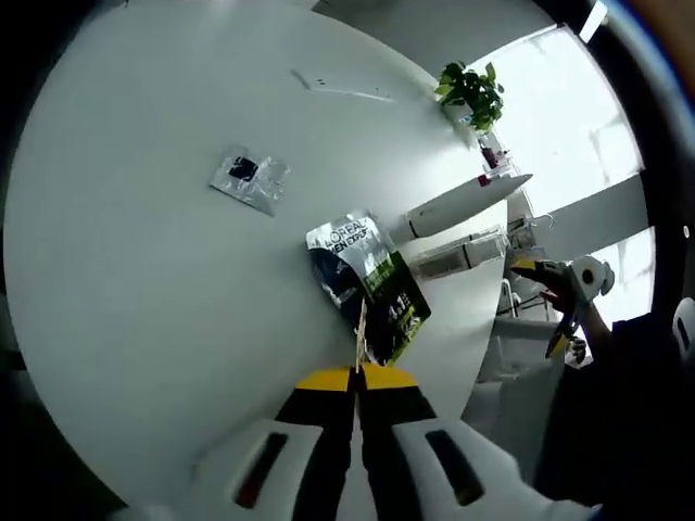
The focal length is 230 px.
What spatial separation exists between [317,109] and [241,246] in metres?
0.229

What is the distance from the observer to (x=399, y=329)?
236mm

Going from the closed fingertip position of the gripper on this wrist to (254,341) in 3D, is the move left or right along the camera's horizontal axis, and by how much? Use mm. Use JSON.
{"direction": "left", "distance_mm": 68}

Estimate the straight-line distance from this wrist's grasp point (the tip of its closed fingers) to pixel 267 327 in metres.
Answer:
0.069

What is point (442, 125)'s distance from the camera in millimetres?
691

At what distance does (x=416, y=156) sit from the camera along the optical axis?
16.16 inches

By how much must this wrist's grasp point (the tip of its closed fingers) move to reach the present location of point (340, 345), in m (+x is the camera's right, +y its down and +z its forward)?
(-0.008, 0.024, 0.068)

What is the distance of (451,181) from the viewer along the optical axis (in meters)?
0.505

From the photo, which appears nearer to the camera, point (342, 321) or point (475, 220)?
point (342, 321)

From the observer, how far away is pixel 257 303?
0.520 ft

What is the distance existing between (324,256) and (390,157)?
0.752ft

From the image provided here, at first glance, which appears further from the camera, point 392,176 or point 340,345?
point 392,176

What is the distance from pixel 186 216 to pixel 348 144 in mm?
223

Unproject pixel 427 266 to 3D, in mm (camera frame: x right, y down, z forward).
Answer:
(88, 7, 258)

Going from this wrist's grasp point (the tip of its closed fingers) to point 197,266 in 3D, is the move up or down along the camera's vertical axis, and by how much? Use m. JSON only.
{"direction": "up", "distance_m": 0.046}

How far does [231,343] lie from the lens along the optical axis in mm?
137

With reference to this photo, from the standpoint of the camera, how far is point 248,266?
0.161m

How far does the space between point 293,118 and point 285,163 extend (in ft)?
0.260

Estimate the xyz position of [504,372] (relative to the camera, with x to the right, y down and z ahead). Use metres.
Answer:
(0.330, 0.243, 0.371)

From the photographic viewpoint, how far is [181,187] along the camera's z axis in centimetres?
13.8

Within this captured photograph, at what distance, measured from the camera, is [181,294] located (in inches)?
4.87

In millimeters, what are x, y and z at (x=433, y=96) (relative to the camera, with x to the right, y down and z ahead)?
(410, -824, 875)

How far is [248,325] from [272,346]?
0.024 meters

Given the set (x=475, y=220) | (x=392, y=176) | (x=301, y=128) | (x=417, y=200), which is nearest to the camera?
(x=301, y=128)

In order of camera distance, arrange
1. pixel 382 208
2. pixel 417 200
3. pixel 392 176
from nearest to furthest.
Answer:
pixel 382 208 < pixel 392 176 < pixel 417 200

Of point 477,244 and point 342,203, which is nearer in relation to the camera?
point 477,244

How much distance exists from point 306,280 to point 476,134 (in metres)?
1.104
